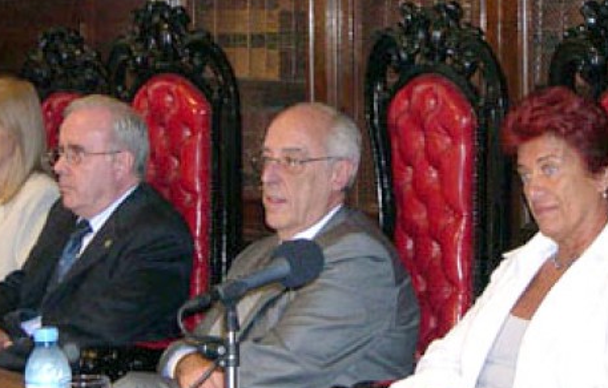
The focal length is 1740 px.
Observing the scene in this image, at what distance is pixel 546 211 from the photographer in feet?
11.6

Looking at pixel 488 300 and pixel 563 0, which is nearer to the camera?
pixel 488 300

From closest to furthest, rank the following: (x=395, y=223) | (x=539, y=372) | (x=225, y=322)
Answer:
(x=225, y=322), (x=539, y=372), (x=395, y=223)

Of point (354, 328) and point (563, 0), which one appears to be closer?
point (354, 328)

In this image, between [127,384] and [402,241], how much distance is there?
2.50 feet

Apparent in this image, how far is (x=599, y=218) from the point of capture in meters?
3.55

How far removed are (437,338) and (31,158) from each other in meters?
1.66

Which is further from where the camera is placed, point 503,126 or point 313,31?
point 313,31

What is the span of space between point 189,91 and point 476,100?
104cm

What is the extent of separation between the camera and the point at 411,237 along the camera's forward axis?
13.9 feet

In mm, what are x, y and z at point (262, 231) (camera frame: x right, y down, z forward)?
(-133, 123, 5638)

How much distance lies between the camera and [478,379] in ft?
12.0

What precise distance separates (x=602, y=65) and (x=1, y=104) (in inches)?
83.2

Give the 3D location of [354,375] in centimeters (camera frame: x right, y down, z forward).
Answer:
(12, 41, 396)

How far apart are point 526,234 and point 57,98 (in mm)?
1696

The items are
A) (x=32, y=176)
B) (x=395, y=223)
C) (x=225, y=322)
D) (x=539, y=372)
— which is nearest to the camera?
(x=225, y=322)

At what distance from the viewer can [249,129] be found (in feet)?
18.7

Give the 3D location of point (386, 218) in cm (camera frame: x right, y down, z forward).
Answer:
(20, 6, 431)

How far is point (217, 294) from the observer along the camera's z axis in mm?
2635

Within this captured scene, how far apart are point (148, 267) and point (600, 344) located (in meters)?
1.44

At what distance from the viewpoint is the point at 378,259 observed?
395 centimetres

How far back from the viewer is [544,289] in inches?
142

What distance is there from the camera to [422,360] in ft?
12.2
